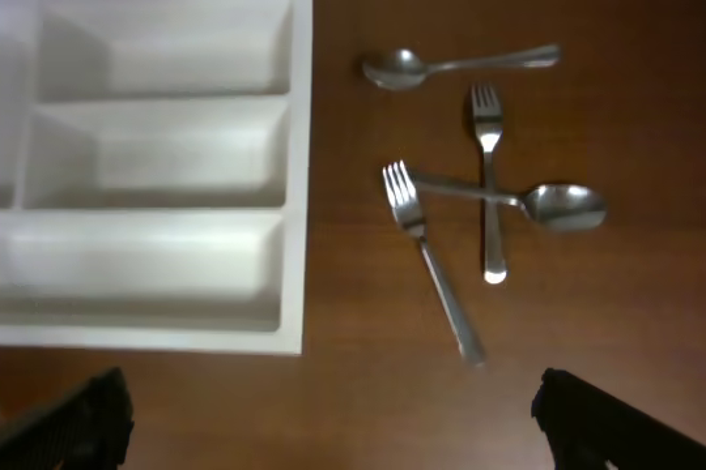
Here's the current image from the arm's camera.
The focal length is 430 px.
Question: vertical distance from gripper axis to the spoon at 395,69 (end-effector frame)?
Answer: Move 4.5cm up.

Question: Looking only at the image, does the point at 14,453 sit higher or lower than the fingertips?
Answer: In the image, the point at 14,453 appears lower than the fingertips.

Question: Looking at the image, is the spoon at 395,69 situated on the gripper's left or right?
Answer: Right, I think.

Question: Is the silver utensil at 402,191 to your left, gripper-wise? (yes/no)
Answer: no

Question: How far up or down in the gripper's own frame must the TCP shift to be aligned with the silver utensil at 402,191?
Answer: It's 5.7cm down.

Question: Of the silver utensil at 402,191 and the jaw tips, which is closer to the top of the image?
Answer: The silver utensil at 402,191 is nearer the top of the image than the jaw tips.

